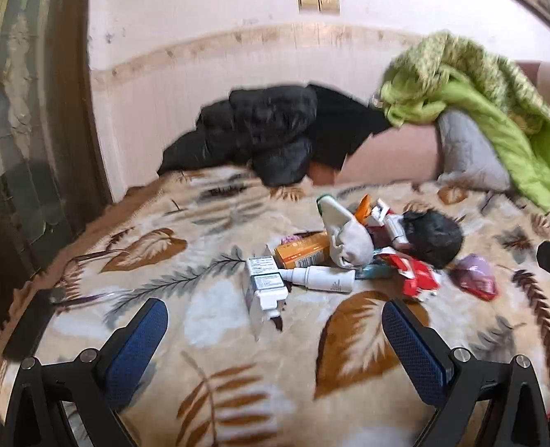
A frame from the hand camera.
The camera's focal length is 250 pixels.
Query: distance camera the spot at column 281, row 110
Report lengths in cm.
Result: 70.0 cm
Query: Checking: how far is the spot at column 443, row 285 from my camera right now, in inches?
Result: 11.1 in
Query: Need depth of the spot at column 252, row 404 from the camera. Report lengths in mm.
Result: 172 mm
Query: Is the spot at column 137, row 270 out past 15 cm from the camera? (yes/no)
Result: yes
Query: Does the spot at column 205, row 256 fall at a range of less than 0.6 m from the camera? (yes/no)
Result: yes
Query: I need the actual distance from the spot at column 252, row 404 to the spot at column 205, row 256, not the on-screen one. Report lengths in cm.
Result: 25.9 cm
